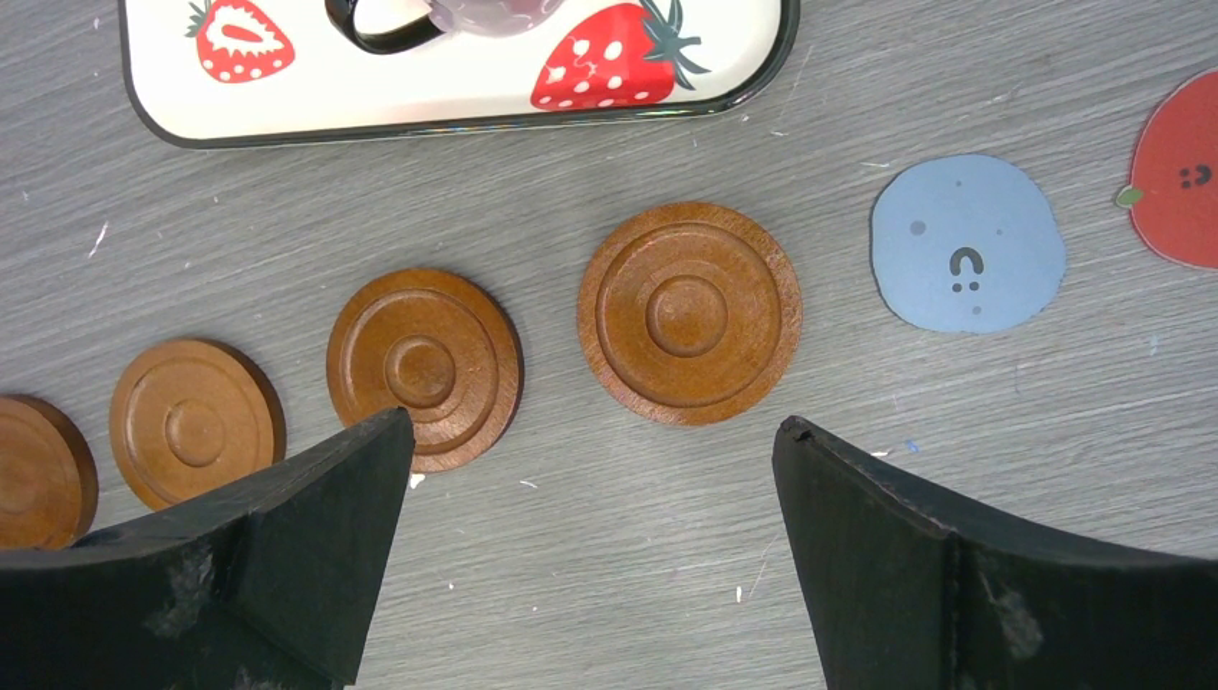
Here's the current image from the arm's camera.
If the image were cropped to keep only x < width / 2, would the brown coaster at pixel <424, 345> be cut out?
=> no
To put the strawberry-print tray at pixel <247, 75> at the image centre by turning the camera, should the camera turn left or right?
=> left
